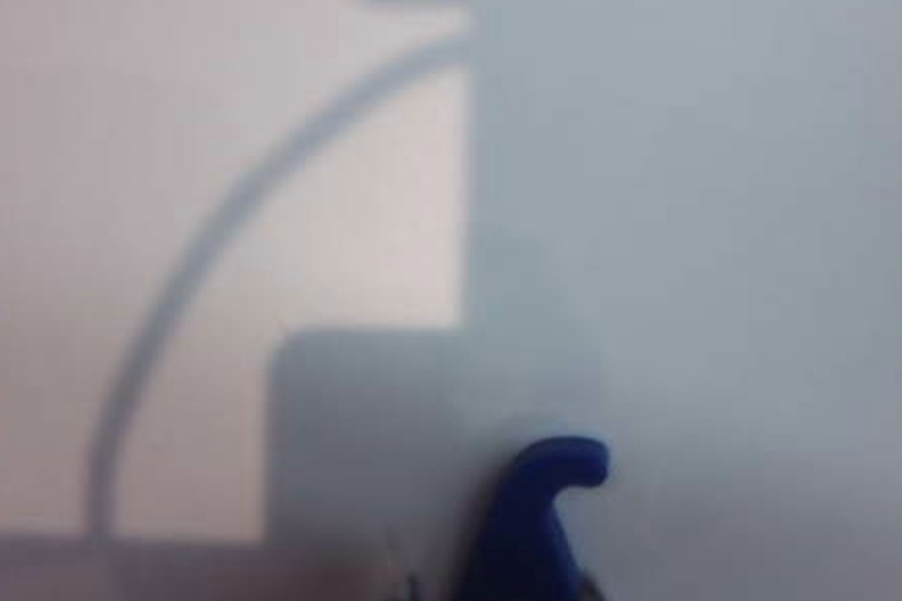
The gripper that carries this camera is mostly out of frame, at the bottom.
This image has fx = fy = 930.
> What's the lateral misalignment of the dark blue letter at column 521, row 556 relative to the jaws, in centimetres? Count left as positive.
-0.1
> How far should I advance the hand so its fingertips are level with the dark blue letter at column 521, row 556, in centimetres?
1.9
